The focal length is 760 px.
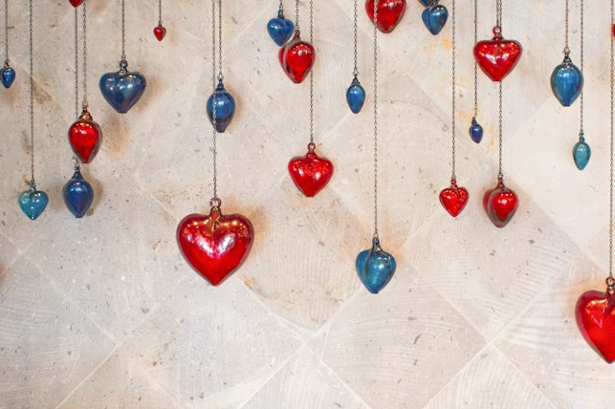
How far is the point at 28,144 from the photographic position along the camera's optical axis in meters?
1.89

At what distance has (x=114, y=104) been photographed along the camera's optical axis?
1.82 meters

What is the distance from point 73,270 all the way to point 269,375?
0.54m

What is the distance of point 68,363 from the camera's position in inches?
74.8

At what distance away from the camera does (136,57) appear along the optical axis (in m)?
1.88

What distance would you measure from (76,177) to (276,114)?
0.50 metres

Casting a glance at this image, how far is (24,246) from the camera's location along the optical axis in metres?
1.90

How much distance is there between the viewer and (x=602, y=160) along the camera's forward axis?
6.09 ft

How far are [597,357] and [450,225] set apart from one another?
50 cm

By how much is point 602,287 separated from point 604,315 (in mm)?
127

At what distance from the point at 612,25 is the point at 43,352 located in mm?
1622

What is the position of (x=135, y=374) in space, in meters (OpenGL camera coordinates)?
(-0.42, -0.41, -1.89)

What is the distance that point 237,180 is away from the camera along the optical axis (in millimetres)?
1881

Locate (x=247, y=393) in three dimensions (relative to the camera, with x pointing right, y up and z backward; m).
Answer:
(-0.15, -0.46, -1.89)

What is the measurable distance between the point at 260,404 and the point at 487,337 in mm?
583

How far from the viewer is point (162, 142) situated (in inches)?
74.2

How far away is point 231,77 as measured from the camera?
1.87m

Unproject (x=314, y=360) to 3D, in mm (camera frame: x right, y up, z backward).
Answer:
(18, -385, -1880)
